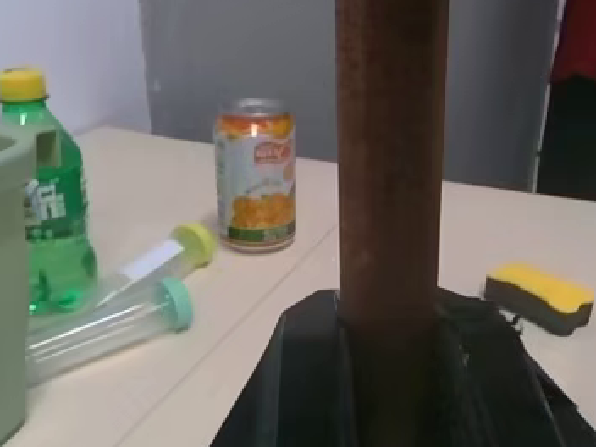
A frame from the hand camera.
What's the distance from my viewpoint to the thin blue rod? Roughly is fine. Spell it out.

Not in frame

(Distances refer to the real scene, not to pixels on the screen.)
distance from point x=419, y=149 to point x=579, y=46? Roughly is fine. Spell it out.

Eight hundred seventy-six millimetres

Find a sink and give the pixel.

No sink in view

